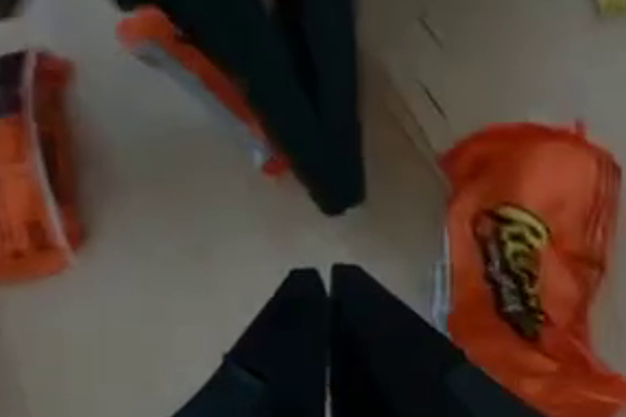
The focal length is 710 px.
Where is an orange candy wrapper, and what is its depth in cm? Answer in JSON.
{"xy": [535, 177], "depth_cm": 14.6}
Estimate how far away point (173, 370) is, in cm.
18.0
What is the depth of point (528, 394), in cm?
13.4
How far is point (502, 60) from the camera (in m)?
0.182
